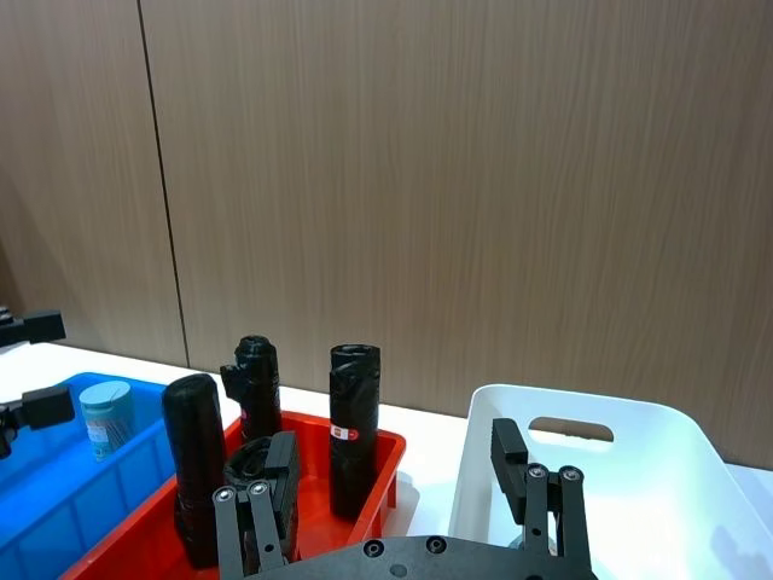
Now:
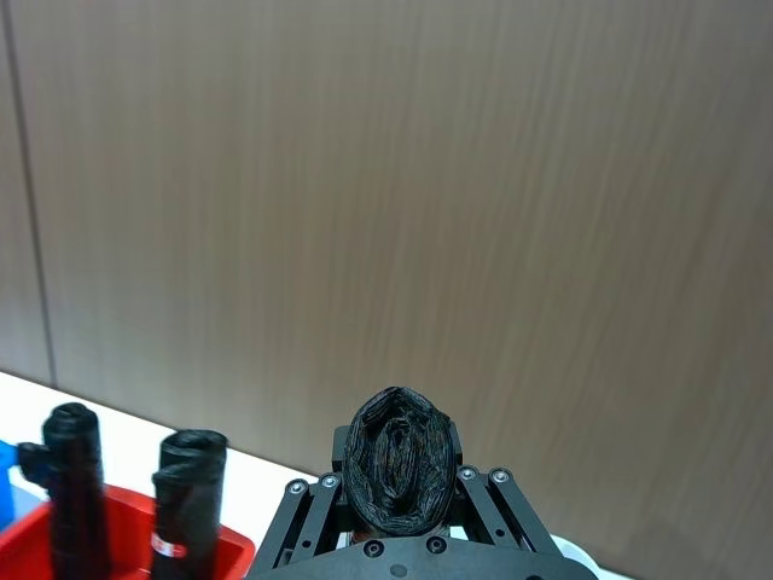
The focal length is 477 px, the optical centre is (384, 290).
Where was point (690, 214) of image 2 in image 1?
[727, 128]
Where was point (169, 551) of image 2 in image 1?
[346, 435]
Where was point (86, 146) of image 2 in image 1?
[212, 155]
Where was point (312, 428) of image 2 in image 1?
[419, 368]
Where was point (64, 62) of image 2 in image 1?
[194, 90]
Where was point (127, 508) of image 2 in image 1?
[296, 423]
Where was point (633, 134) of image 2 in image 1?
[670, 71]
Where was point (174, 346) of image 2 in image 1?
[293, 313]
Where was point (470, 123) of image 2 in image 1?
[534, 85]
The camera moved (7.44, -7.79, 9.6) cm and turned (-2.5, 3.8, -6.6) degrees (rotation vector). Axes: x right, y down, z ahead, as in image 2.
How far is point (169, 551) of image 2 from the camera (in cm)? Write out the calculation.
In image 1: (346, 435)
Lens distortion: small
With the camera's turn undone = (346, 435) rotated by (2.5, -3.8, 6.6) degrees = (299, 407)
Shift in y = 407 - 551 = -144 px
Pixels from centre = 407 - 290 = 117 px
Depth = (focal length * move down - pixels from centre * move ahead) / shift = (477 * (-7.79) - 117 * 9.6) / (-144) = (-3715.83 - 1123.2) / (-144) = -4839.03 / (-144) = 33.6 cm
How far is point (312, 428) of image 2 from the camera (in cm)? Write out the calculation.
In image 1: (419, 368)
Lens distortion: small
With the camera's turn undone = (419, 368) rotated by (2.5, -3.8, 6.6) degrees = (379, 348)
Shift in y = 348 - 428 = -80 px
Pixels from centre = 348 - 290 = 58 px
Depth = (focal length * move down - pixels from centre * move ahead) / shift = (477 * (-7.79) - 58 * 9.6) / (-80) = (-3715.83 - 556.8) / (-80) = -4272.63 / (-80) = 53.4 cm
